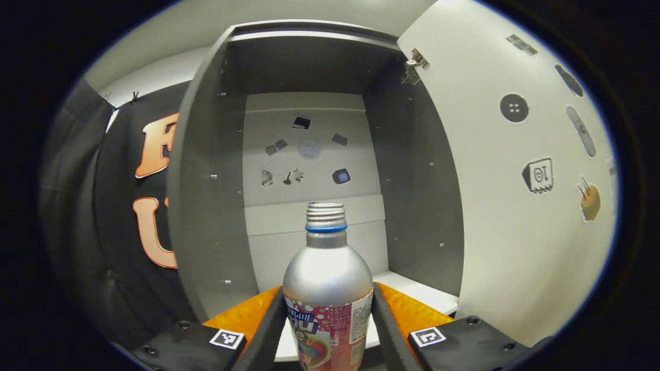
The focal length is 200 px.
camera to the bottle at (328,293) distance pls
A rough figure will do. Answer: 0.09 m.
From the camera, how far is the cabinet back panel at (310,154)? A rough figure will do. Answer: Roughly 0.53 m.
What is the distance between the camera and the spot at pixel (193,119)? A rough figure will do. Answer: Roughly 0.18 m from the viewpoint.
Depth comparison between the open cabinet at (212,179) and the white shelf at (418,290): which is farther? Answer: The white shelf is farther.
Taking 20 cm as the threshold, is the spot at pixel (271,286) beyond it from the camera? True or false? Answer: true
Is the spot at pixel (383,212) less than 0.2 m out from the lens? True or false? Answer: false
